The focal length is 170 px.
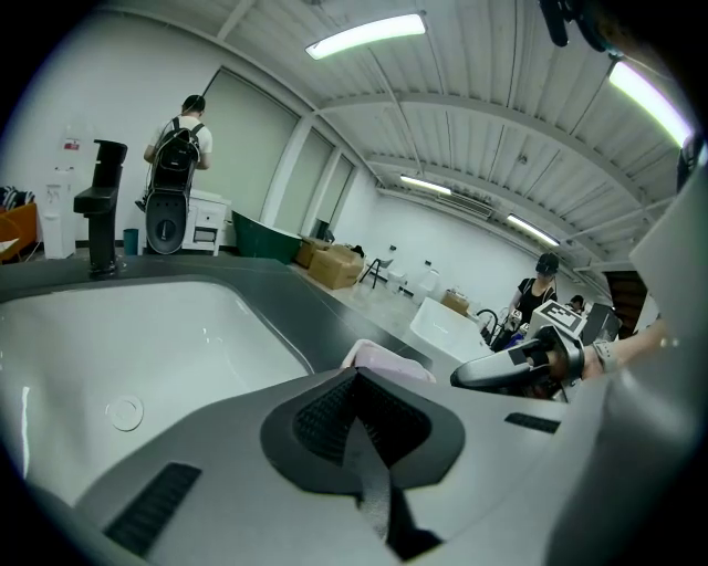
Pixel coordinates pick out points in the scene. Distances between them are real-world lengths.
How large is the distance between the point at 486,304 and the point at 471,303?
39.6 centimetres

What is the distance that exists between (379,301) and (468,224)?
10.244ft

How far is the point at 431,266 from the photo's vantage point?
13.869 ft

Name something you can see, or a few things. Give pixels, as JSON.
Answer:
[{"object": "basin", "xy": [134, 354]}, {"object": "dish", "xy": [381, 358]}]

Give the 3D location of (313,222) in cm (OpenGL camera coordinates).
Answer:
(-87.9, 139.0, -347.2)

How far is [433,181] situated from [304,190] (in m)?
2.852

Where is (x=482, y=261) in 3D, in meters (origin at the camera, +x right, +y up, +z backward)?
(3.276, 0.624, -3.595)

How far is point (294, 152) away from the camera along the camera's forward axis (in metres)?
2.341

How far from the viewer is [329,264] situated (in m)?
2.612

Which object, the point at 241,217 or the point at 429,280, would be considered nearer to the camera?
the point at 241,217

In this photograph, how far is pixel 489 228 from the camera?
127.66 inches

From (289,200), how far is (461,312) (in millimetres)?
4551

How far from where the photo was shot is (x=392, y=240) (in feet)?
15.060

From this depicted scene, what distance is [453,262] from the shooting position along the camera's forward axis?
396.2cm

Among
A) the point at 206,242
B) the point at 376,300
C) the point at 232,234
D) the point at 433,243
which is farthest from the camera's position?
the point at 433,243

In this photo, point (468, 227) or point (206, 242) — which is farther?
point (468, 227)

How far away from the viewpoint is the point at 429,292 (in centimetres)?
412.4

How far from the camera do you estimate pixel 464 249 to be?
3.788m
